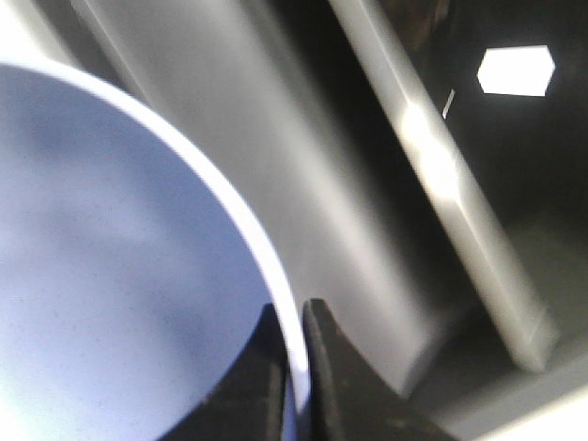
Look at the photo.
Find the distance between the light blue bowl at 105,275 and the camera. The distance between the lens and the light blue bowl at 105,275 is 0.166 m.
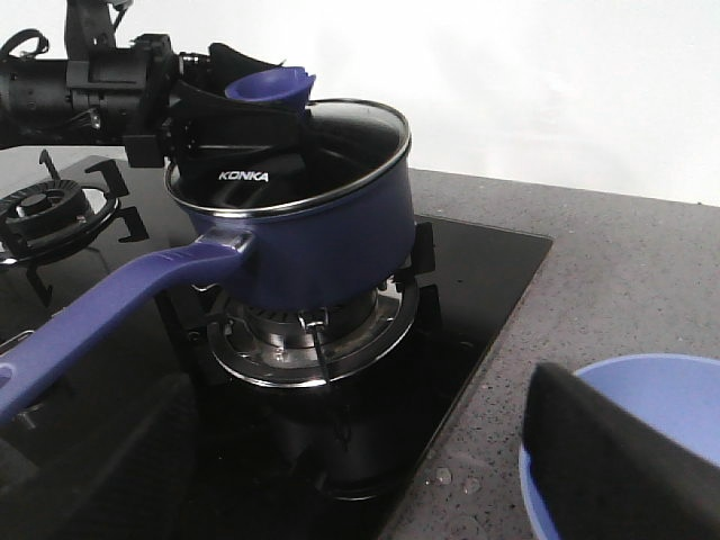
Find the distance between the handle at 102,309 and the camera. The distance between the lens and the handle at 102,309 is 0.263 m.
